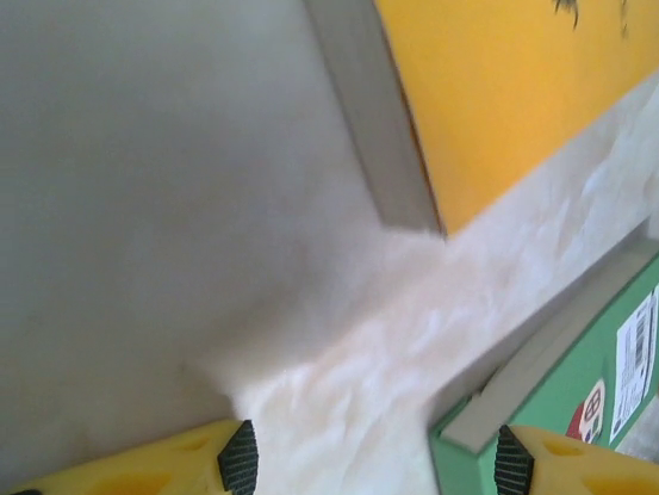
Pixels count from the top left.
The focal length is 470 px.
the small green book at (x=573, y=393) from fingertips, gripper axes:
6.9 centimeters right / 3.7 centimeters down / 6.1 centimeters forward.
